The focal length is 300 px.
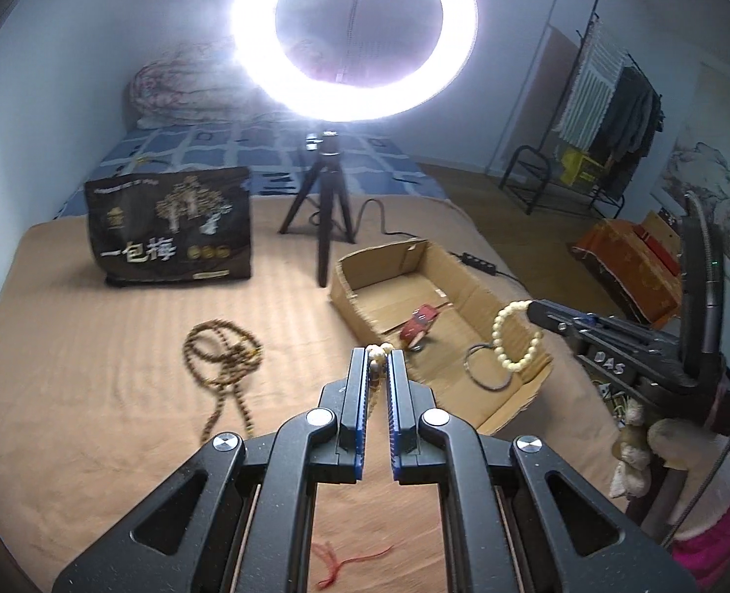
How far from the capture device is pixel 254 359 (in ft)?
1.030

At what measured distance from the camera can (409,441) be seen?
0.071 meters

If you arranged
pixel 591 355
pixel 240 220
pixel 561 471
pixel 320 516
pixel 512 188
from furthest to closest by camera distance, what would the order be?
pixel 512 188, pixel 240 220, pixel 320 516, pixel 591 355, pixel 561 471

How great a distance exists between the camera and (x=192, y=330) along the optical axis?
30.9cm

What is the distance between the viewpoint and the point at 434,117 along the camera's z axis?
161.2 cm

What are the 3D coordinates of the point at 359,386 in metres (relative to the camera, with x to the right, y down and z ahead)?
(-0.002, 0.029, 0.093)

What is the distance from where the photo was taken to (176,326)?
0.314 meters

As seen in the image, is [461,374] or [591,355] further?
[461,374]

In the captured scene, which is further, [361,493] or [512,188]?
[512,188]

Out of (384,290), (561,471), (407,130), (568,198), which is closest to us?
(561,471)

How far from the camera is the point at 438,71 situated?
0.869ft

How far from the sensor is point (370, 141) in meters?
0.976

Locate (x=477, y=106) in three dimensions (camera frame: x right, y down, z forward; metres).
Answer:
(0.732, -1.241, 1.599)

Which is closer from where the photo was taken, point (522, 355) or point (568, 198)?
point (522, 355)

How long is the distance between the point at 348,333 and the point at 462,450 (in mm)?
311

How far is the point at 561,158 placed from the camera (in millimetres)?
1692

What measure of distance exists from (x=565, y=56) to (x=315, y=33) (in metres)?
2.400

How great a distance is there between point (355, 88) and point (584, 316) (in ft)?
1.044

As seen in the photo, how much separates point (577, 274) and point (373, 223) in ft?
4.478

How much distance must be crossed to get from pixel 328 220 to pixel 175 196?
20.2 cm

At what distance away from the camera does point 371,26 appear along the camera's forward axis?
22.8cm

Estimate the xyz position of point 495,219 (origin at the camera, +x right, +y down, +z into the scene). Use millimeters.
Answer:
(711, -419, 1511)

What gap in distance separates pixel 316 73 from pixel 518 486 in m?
0.369
